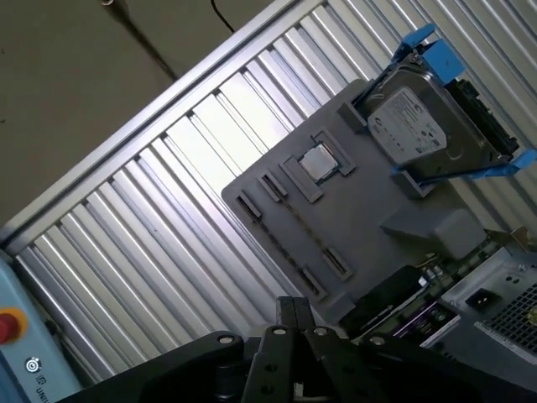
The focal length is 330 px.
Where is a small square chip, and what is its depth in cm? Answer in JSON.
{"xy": [318, 162], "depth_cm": 36.1}
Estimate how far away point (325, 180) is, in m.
0.366
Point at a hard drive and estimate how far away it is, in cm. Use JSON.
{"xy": [428, 127], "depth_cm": 26.1}
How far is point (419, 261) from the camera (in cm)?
36.8
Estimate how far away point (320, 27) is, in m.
0.374
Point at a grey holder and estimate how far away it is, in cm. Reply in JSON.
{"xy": [336, 210], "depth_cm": 36.9}
